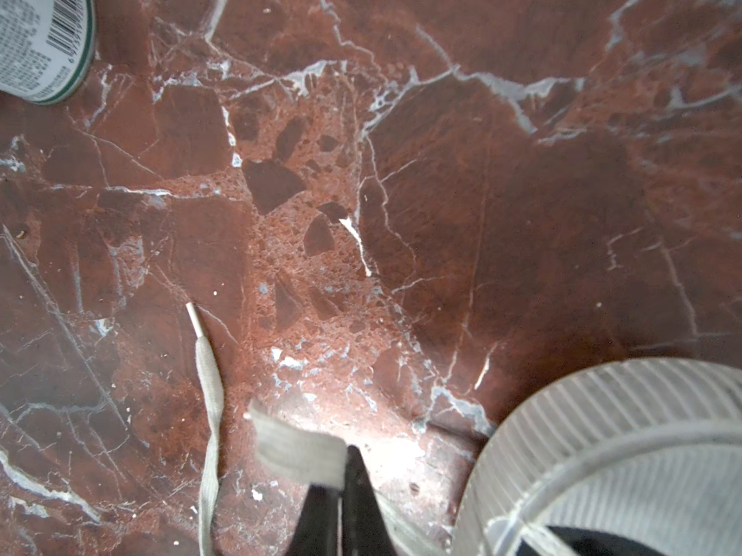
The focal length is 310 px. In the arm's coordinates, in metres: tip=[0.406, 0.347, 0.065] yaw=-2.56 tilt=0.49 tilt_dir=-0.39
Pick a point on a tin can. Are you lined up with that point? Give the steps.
Tin can: pixel (21, 45)
Spot straight below the gripper: (365, 389)
Offset right in the image: about -0.153 m
Offset up in the image: about 0.147 m
Image right, in the arm's axes = (cos(yaw), sin(yaw)) = (cos(-2.56), sin(-2.56)) = (-0.836, -0.549)
Image up, in the arm's axes = (-sin(yaw), cos(yaw)) = (0.549, -0.836)
Move = offset right * image right + offset up * image up = -0.153 * (-0.836, -0.549) + 0.147 * (0.549, -0.836) = (0.209, -0.039) m
New position = tip + move = (0.406, 0.347) + (0.209, -0.039) = (0.615, 0.308) m
Distance to move = sqrt(0.209^2 + (-0.039)^2) = 0.213 m
Lined up (within 0.02 m)? 0.213 >= 0.02, so no
